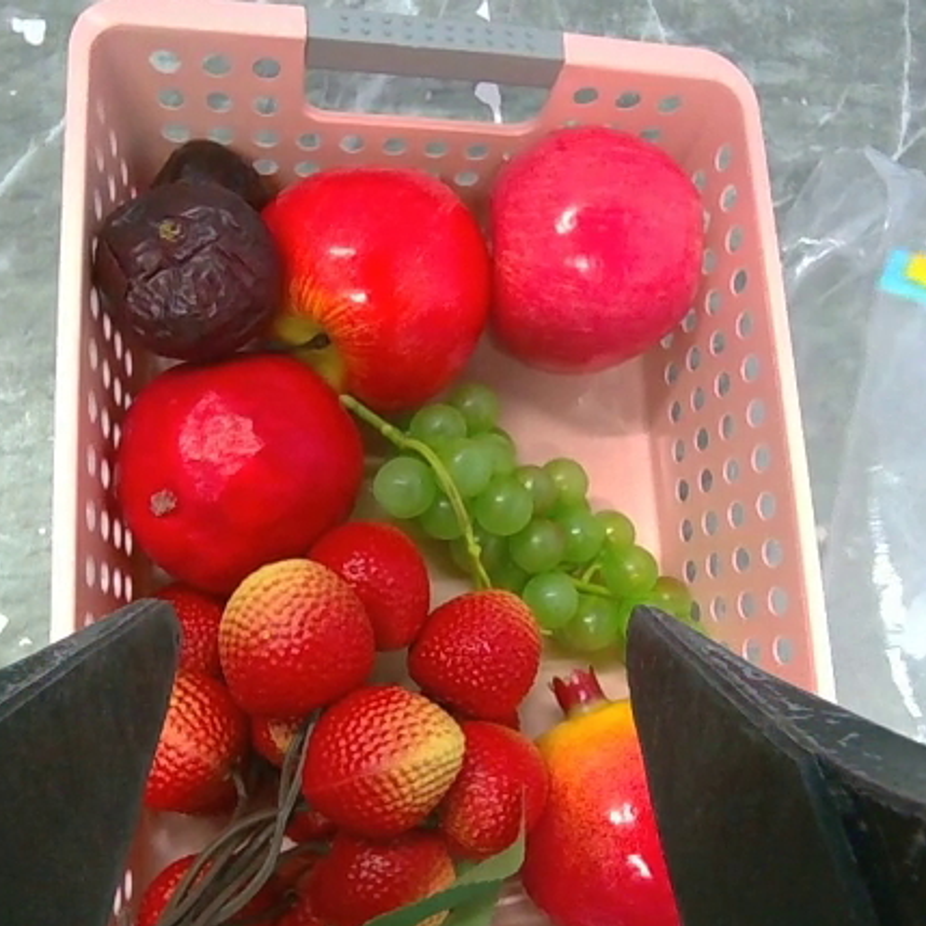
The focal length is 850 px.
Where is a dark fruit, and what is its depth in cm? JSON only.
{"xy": [186, 260], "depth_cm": 21.9}
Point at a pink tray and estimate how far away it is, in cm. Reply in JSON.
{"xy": [685, 437], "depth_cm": 30.7}
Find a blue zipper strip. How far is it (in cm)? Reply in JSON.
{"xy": [916, 279], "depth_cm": 36.9}
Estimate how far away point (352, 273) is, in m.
0.243
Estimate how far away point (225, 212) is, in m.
0.224
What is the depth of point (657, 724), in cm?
12.9
